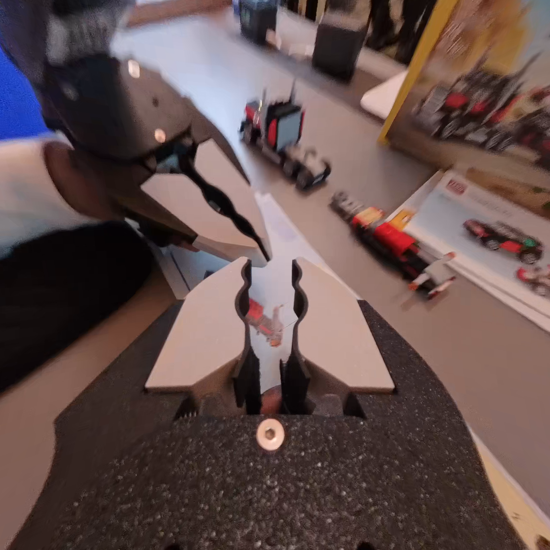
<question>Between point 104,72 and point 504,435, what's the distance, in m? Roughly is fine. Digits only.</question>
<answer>0.34</answer>
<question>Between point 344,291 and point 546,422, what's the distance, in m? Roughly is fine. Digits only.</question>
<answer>0.20</answer>
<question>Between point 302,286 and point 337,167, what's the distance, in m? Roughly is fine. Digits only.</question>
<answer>0.24</answer>
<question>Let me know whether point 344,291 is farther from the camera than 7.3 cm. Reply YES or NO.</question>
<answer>YES</answer>
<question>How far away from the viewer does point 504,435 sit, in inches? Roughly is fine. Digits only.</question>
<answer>6</answer>
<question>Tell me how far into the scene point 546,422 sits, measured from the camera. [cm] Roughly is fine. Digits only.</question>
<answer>16</answer>
